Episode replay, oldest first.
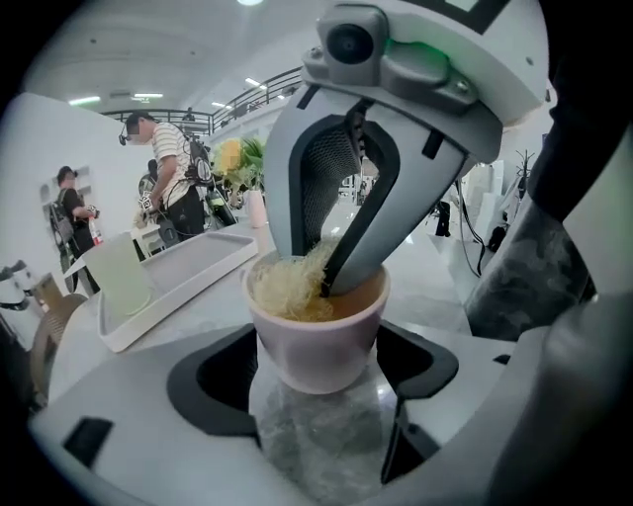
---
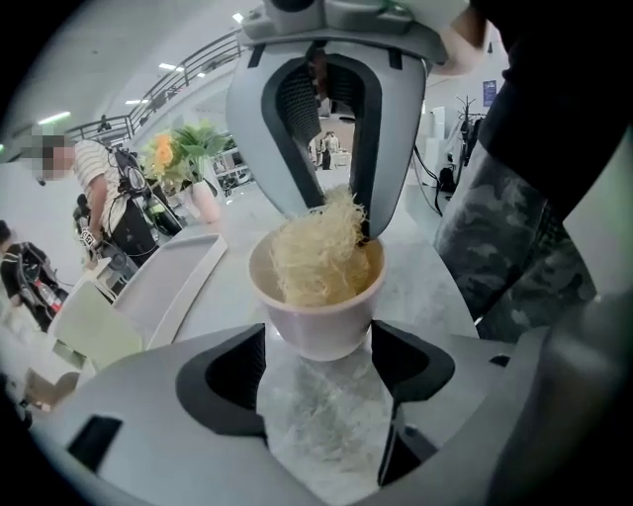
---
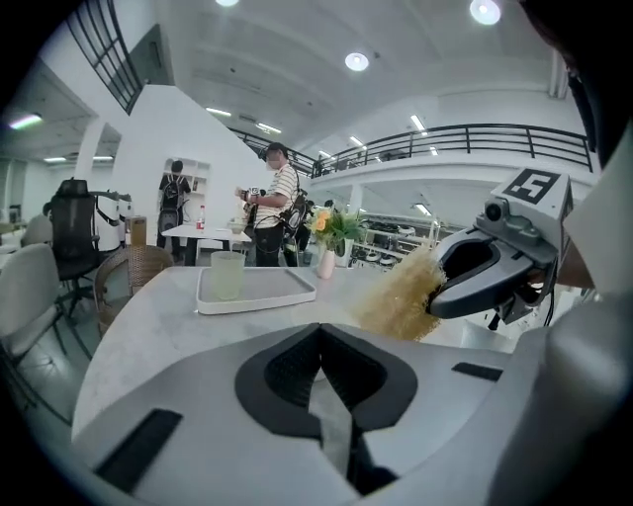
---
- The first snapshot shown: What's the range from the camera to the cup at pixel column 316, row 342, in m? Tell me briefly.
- About 0.053 m from the camera.
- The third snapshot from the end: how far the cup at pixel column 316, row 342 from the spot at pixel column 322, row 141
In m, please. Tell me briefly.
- That's roughly 0.106 m.
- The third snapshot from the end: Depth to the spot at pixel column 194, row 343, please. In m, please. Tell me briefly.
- I'd say 0.114 m.
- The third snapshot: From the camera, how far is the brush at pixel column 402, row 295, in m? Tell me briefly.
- It's 0.108 m away.
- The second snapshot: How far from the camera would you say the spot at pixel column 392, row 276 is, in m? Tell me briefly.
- Estimated at 0.171 m.
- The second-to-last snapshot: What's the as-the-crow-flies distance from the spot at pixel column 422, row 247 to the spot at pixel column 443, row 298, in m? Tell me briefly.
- About 0.093 m apart.
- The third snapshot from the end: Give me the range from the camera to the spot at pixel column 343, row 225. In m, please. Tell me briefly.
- Looks like 0.463 m.
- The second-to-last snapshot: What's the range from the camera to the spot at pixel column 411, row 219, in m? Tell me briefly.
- Roughly 0.267 m from the viewpoint.
